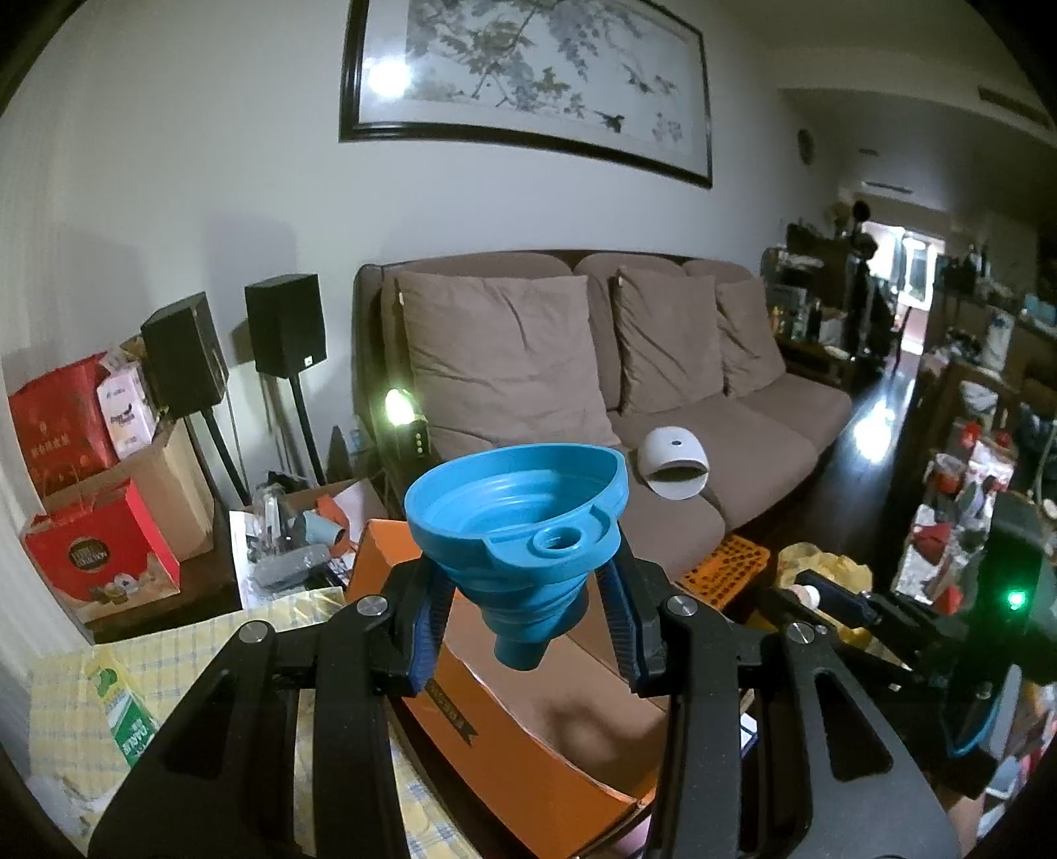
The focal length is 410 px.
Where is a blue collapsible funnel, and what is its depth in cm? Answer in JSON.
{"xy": [534, 550], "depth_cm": 8.1}
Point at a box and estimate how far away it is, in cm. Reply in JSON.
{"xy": [555, 729], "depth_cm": 29.6}
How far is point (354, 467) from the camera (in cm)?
92.9
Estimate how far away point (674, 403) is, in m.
1.324
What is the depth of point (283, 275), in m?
0.908
